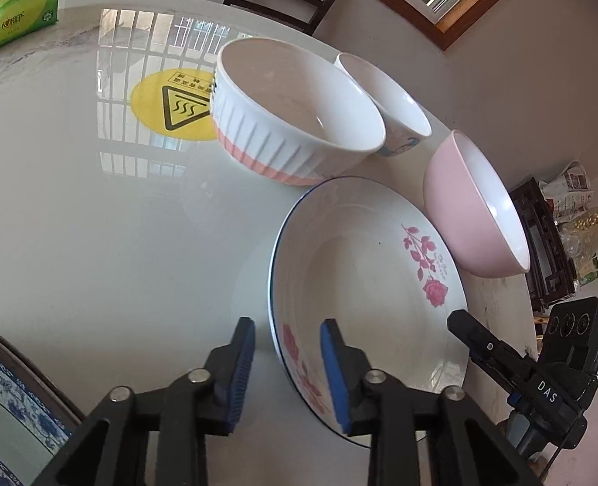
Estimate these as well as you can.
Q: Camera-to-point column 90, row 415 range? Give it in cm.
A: Depth: 4.7 cm.
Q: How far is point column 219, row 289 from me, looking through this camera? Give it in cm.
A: I'd say 12.8 cm.
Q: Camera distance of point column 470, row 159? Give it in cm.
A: It's roughly 24.0 cm from the lens.
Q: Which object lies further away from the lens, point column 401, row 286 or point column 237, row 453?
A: Point column 401, row 286, it's more distant.
